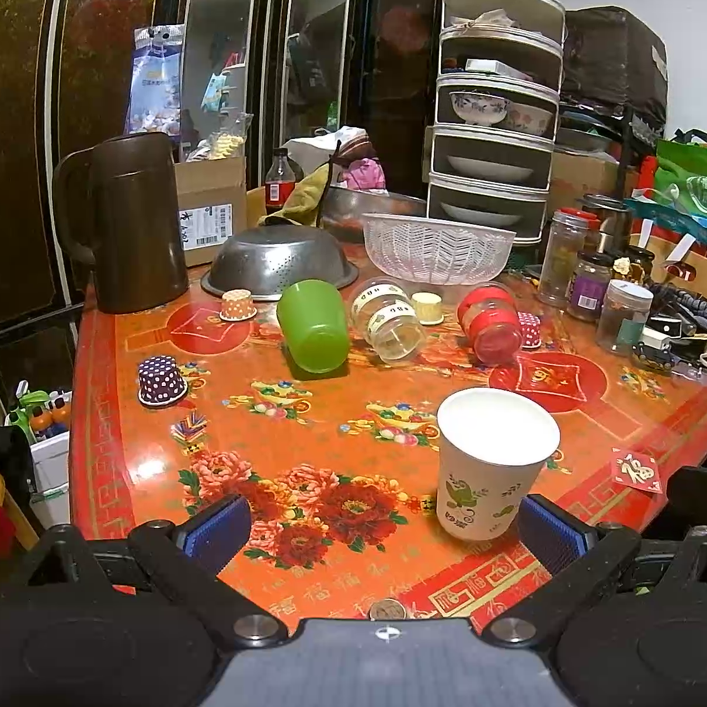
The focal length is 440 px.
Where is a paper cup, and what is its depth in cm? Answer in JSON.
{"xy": [498, 439], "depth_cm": 22.5}
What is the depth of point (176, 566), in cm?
7.4
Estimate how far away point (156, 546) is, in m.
0.08
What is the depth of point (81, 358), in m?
0.42
